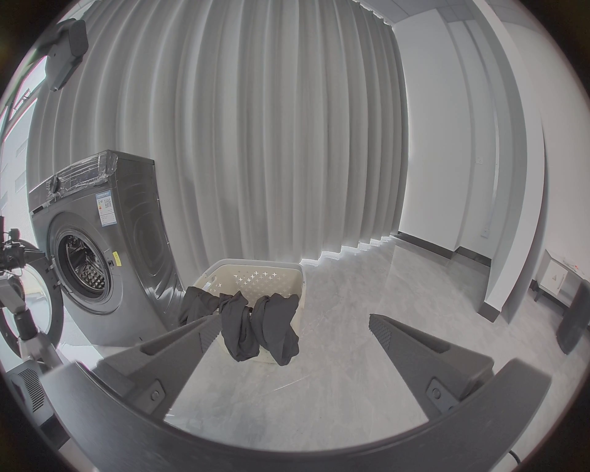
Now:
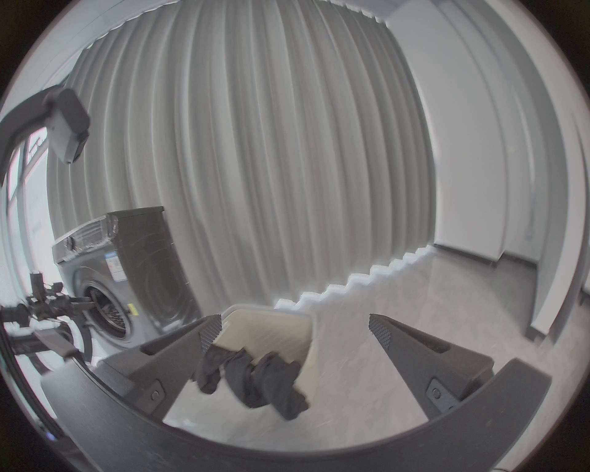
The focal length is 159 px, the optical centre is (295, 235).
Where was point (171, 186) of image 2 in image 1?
[165, 141]
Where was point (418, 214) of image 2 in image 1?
[386, 204]
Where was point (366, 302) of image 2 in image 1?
[336, 273]
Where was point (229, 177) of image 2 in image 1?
[225, 141]
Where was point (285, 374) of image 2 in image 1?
[286, 307]
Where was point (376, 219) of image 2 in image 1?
[350, 202]
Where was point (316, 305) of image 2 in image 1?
hidden
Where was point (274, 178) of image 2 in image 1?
[267, 149]
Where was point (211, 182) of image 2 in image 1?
[206, 143]
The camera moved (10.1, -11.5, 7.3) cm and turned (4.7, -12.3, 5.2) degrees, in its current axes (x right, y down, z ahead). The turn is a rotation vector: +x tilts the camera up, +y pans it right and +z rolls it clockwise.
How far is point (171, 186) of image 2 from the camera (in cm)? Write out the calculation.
In image 1: (165, 141)
Lens distortion: too large to triangulate
Depth: about 72.8 cm
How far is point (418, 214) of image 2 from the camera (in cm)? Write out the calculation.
In image 1: (386, 204)
Lens distortion: too large to triangulate
Depth: about 125.4 cm
